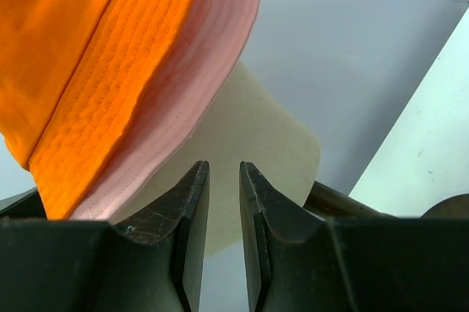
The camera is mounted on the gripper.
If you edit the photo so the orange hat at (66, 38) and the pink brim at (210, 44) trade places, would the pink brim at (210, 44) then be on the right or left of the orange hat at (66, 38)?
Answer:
Left
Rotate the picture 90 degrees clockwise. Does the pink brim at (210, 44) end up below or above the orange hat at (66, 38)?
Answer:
Below
